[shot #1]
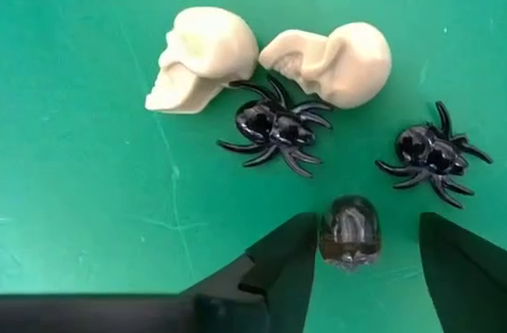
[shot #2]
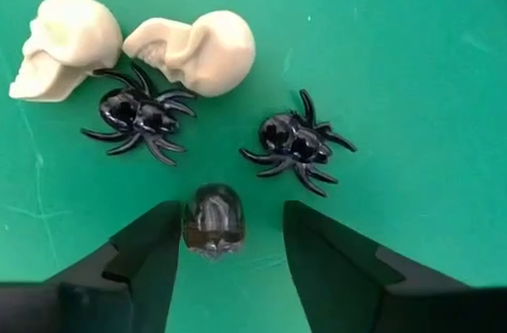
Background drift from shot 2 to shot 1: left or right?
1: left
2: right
2
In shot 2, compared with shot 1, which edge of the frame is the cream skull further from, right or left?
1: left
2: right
2
